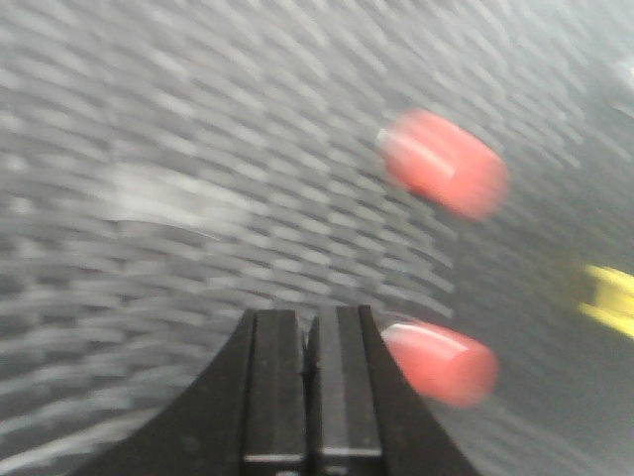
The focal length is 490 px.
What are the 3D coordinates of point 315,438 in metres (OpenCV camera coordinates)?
(0.001, 0.033, 0.073)

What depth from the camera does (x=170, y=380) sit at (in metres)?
0.191

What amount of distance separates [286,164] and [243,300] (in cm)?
6.0

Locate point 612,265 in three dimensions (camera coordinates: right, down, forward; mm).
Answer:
(220, 35, 353)

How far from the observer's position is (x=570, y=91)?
11.66 inches

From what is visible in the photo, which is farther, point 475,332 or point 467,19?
point 475,332

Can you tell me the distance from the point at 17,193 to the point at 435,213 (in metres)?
0.188

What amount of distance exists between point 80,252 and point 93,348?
35 millimetres

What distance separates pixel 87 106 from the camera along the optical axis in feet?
0.536

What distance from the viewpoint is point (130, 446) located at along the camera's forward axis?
0.064 m

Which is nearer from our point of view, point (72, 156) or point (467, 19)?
point (72, 156)

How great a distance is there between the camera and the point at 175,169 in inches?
7.15

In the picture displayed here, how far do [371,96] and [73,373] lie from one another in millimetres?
164

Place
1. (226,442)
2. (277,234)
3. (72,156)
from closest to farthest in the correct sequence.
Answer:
1. (226,442)
2. (72,156)
3. (277,234)

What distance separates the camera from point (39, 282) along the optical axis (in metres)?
0.165

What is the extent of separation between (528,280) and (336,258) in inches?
5.70

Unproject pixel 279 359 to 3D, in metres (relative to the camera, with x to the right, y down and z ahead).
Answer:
(-0.005, 0.026, 0.089)

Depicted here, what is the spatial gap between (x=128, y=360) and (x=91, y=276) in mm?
35

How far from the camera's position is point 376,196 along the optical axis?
23.5 cm

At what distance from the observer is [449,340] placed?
0.237 meters

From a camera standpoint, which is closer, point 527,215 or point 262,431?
point 262,431

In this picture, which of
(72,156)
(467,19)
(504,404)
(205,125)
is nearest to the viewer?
(72,156)

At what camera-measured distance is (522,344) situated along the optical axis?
30.9cm
